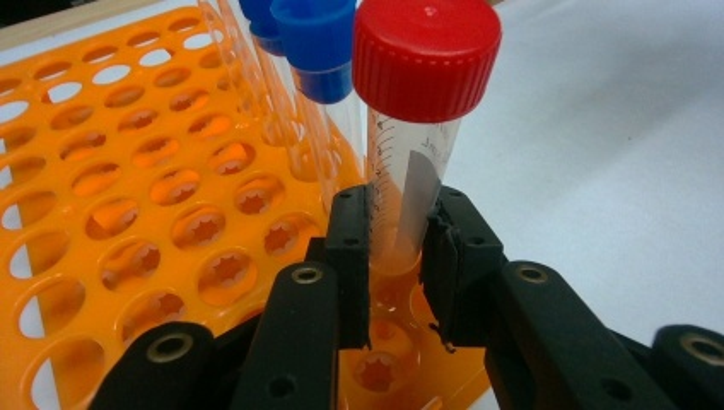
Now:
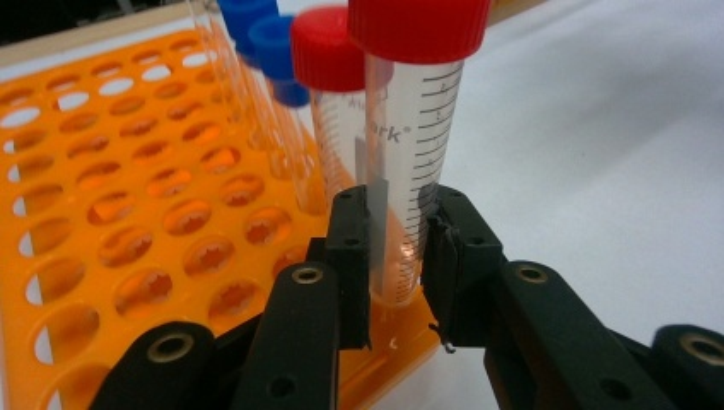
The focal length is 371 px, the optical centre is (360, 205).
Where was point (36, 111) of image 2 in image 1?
[24, 105]
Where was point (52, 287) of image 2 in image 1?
[49, 314]
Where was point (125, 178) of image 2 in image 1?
[125, 182]
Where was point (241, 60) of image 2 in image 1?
[257, 43]
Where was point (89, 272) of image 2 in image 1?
[91, 297]
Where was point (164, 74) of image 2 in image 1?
[164, 58]
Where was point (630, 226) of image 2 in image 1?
[690, 218]
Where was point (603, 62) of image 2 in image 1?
[646, 29]
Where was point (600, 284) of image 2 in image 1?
[659, 286]
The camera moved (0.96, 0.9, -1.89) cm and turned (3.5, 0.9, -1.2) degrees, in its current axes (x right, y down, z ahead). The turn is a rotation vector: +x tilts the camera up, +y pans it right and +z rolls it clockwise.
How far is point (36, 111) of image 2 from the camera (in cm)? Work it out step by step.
Match in image 1: (24, 105)
Lens distortion: small
With the camera's turn undone = (24, 105) rotated by (-3.5, -0.9, 1.2) degrees = (20, 121)
Parallax in x = 20 − 36 = -16 px
Pixels from centre = 20 − 360 = -340 px
Depth = (focal length × move right − pixels from centre × move ahead) ÷ parallax = (371 × 0.96 − (-340) × (-1.89)) ÷ (-16) = (356.16 − 642.6) ÷ (-16) = -286.44 ÷ (-16) = 17.9 cm
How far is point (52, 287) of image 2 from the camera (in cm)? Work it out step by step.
Match in image 1: (49, 314)
Lens distortion: small
With the camera's turn undone = (49, 314) rotated by (-3.5, -0.9, 1.2) degrees = (30, 334)
Parallax in y = 334 − 287 = 47 px
Pixels from centre = 334 − 205 = 129 px
Depth = (focal length × move down − pixels from centre × move ahead) ÷ parallax = (371 × 0.9 − 129 × (-1.89)) ÷ 47 = (333.9 − (-243.81)) ÷ 47 = 577.71 ÷ 47 = 12.3 cm
